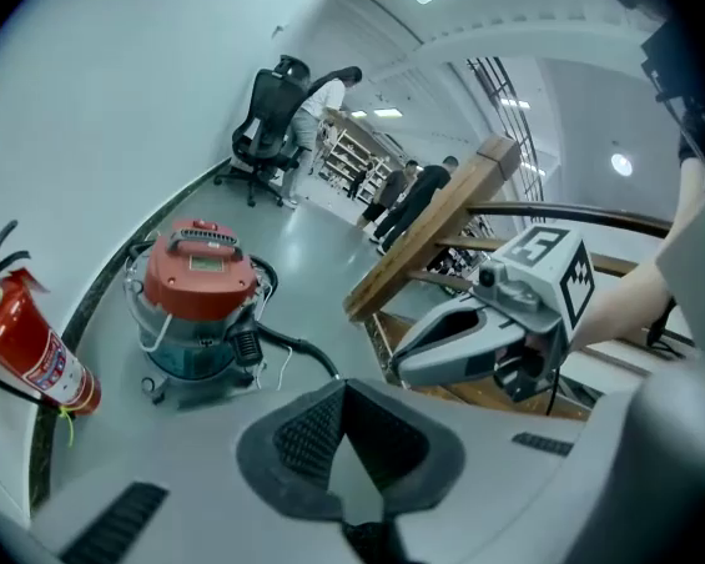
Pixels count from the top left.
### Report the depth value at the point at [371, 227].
336.2 centimeters or so.

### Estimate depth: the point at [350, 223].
Roughly 291.0 centimeters.

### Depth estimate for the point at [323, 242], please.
About 177.4 centimeters.

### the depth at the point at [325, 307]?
It's roughly 111.2 centimeters from the lens.

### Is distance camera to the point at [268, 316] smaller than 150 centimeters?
Yes.

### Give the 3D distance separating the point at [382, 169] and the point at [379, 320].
It comes to 573.2 centimeters.

